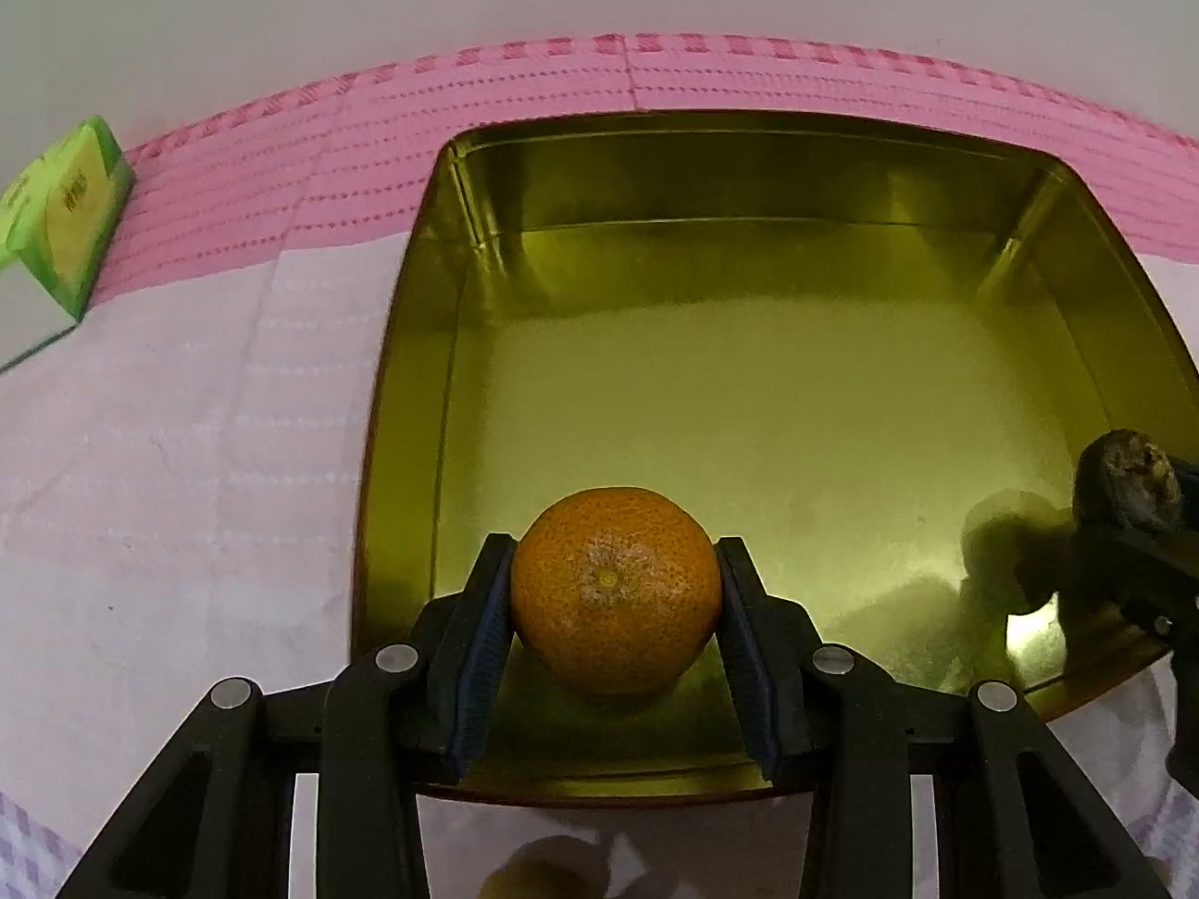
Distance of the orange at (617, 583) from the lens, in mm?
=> The depth is 95 mm.
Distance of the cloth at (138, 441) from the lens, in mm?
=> The depth is 162 mm.
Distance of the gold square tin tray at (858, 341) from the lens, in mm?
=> The depth is 175 mm.
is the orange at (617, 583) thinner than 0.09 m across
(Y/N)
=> Y
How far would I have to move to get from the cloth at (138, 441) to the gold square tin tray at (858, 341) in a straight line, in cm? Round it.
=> 26 cm
